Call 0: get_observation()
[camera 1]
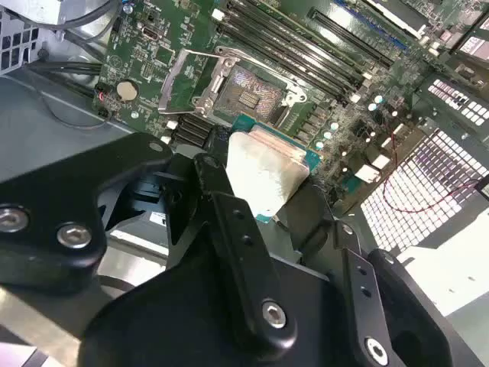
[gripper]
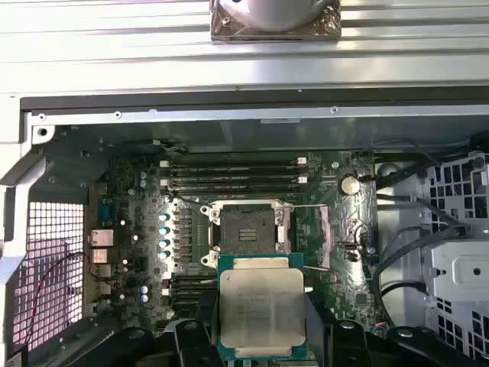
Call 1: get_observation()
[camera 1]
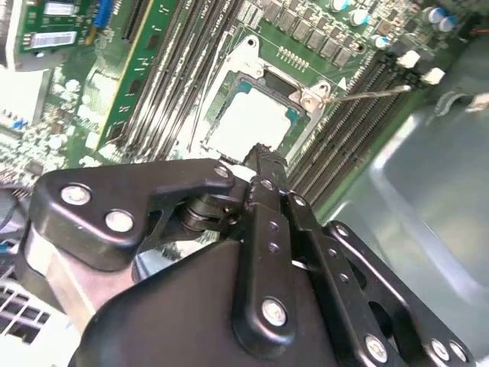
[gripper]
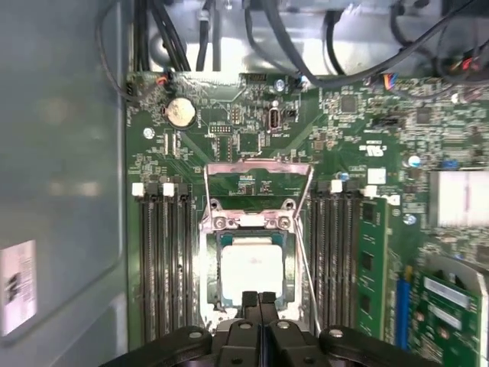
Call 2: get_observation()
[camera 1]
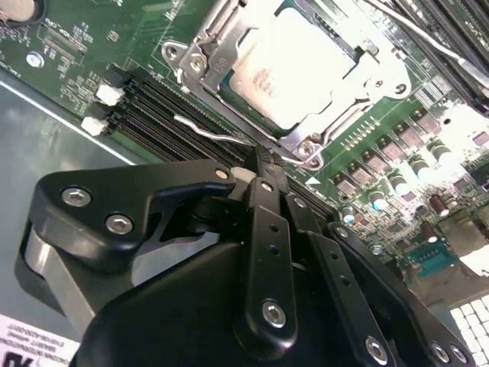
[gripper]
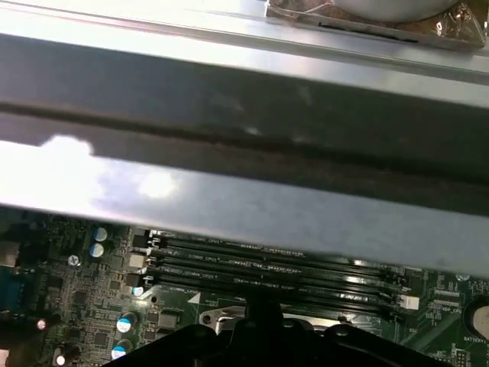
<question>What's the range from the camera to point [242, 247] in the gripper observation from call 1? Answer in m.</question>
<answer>Approx. 0.216 m</answer>
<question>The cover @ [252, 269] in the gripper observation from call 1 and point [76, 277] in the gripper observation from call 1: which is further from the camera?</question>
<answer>The cover @ [252, 269] in the gripper observation from call 1</answer>
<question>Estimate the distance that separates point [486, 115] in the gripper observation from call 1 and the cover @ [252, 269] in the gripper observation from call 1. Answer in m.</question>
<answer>Approx. 0.213 m</answer>
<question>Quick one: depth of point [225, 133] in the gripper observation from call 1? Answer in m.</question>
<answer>Approx. 0.221 m</answer>
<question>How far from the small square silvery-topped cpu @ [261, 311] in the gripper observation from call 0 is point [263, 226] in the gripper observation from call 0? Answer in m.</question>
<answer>Approx. 0.178 m</answer>
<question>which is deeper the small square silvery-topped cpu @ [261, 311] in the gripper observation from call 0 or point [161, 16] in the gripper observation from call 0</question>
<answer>Point [161, 16] in the gripper observation from call 0</answer>
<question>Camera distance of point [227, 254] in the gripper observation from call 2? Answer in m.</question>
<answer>Approx. 0.172 m</answer>
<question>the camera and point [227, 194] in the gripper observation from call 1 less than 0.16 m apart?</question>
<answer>No</answer>
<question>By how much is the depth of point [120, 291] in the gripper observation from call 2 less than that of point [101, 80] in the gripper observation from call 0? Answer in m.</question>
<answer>0.188 m</answer>
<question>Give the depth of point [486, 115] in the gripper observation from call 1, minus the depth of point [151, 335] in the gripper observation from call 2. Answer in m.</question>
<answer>0.059 m</answer>
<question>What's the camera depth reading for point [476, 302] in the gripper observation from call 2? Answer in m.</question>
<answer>Approx. 0.175 m</answer>
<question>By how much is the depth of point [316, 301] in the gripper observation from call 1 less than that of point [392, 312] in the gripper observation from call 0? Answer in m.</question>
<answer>0.109 m</answer>
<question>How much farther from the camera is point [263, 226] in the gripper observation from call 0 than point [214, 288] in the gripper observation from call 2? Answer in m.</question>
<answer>0.156 m</answer>
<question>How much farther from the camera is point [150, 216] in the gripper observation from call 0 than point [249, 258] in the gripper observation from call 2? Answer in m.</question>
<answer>0.166 m</answer>
